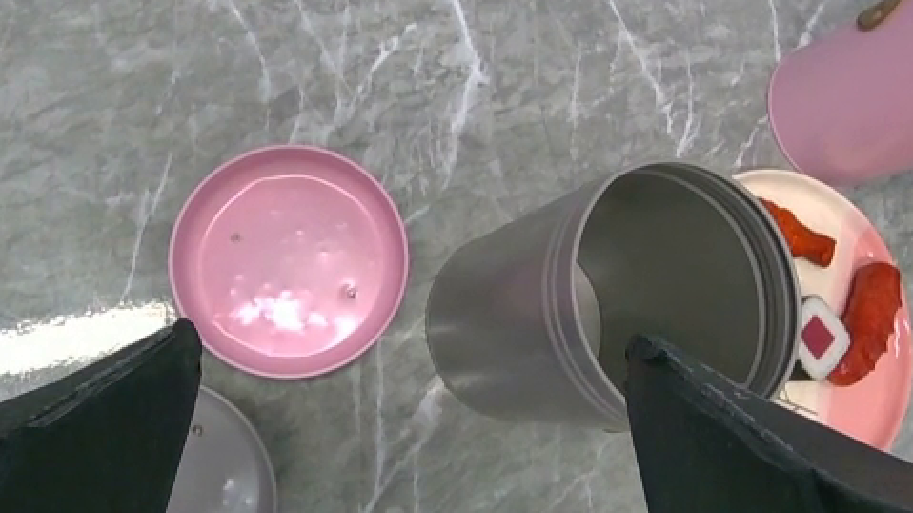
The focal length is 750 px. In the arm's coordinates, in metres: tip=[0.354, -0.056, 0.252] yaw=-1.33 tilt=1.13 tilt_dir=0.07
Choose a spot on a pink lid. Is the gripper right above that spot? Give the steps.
Pink lid: at (286, 262)
Going straight down, the gripper lands at: (266, 392)
Offset right in the picture ≈ 0.005 m
Offset up in the picture ≈ 0.064 m
Picture right, in the arm's axes = (cos(yaw), sin(yaw)) = (cos(-1.33), sin(-1.33)) = (0.238, -0.971)
Picture up, in the arm's axes = (-sin(yaw), cos(yaw)) = (0.971, 0.238)
Move = offset right × picture right + offset up × picture up = 0.005 × (0.238, -0.971) + 0.064 × (0.971, 0.238) = (0.063, 0.010) m
New position = tip + move = (0.354, -0.056) + (0.063, 0.010) = (0.417, -0.046) m
Length of the move = √(0.063² + 0.010²) = 0.064 m
Lined up (within 0.02 m)? 0.064 ≥ 0.02, so no
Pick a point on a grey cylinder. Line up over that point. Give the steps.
Grey cylinder: at (668, 252)
Going straight down, the gripper lands at: (266, 392)
Offset right in the picture ≈ 0.168 m
Offset up in the picture ≈ 0.065 m
Picture right, in the arm's axes = (cos(yaw), sin(yaw)) = (cos(-1.33), sin(-1.33)) = (0.238, -0.971)
Picture up, in the arm's axes = (-sin(yaw), cos(yaw)) = (0.971, 0.238)
Move = offset right × picture right + offset up × picture up = 0.168 × (0.238, -0.971) + 0.065 × (0.971, 0.238) = (0.103, -0.148) m
New position = tip + move = (0.354, -0.056) + (0.103, -0.148) = (0.457, -0.204) m
Length of the move = √(0.103² + (-0.148)²) = 0.180 m
Already lined up (within 0.02 m)? 0.180 ≥ 0.02, so no
